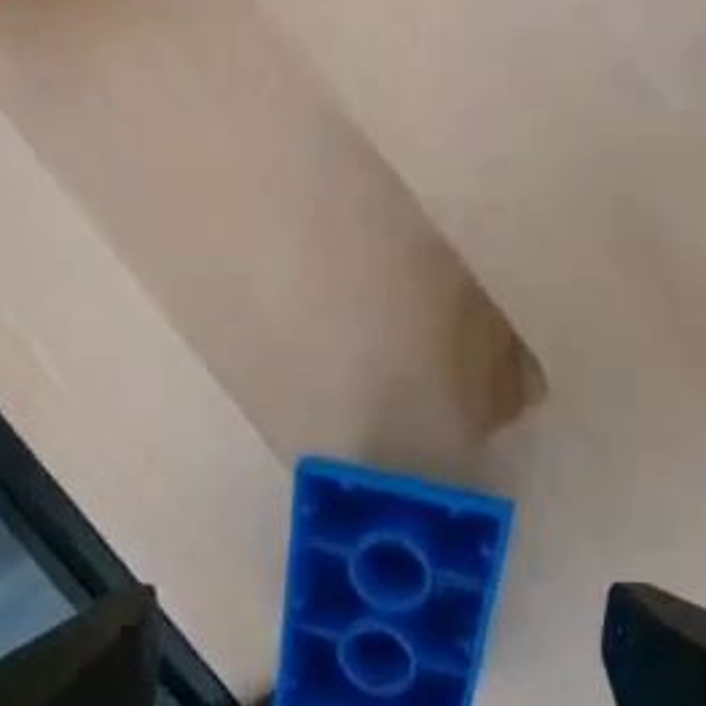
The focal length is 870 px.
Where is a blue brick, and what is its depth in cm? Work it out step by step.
Position in the image: (395, 554)
Edge pixels: (285, 592), (487, 635)
Apparent size = √((487 − 285)² + (635 − 592)²) = 207 px
Physical size ≈ 3.1 cm
Depth = focal length × physical size / apparent size = 870 × 3.1 / 207 = 13.0 cm
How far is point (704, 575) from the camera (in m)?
0.135
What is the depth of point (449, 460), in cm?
14.3
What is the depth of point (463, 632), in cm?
12.7
